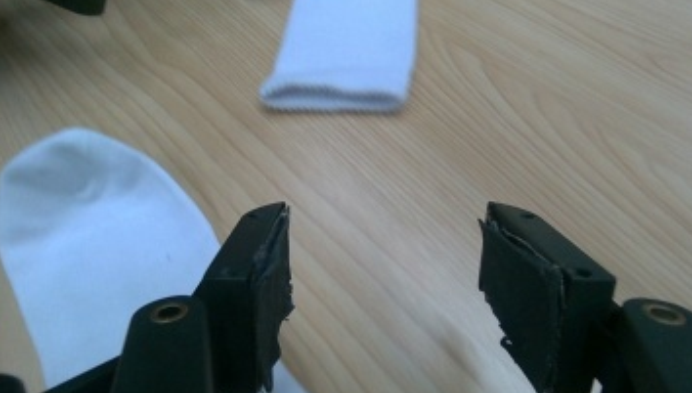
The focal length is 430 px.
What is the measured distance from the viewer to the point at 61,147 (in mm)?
175

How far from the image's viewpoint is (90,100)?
234 millimetres

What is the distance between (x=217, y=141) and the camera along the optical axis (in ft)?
0.675

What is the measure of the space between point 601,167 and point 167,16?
0.820 ft

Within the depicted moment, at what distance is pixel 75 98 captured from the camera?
237 millimetres

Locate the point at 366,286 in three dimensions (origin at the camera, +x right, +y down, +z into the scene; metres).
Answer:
(0.008, 0.034, 0.159)

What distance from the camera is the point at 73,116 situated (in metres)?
0.230

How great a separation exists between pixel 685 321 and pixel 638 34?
0.190 m

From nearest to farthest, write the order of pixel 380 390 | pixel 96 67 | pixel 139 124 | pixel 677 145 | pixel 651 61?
pixel 380 390
pixel 677 145
pixel 651 61
pixel 139 124
pixel 96 67

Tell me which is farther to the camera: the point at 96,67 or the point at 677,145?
the point at 96,67

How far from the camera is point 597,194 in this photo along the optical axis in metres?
0.164

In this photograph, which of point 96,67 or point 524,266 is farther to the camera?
point 96,67

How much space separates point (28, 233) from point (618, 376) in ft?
0.710

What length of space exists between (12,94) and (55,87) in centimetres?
2.7

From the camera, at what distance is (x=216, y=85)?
225 millimetres

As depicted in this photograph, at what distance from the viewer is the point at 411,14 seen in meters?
0.224

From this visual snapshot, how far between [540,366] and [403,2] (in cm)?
20.2

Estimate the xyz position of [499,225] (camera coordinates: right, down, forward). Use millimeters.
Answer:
(33, 6, 90)

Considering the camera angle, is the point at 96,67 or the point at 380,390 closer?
the point at 380,390

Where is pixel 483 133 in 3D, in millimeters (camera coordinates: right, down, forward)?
(60, -27, 185)

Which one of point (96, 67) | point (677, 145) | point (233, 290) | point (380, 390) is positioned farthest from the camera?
point (96, 67)

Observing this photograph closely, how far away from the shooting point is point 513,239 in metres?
0.084

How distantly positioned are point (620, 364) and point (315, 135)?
0.509 ft
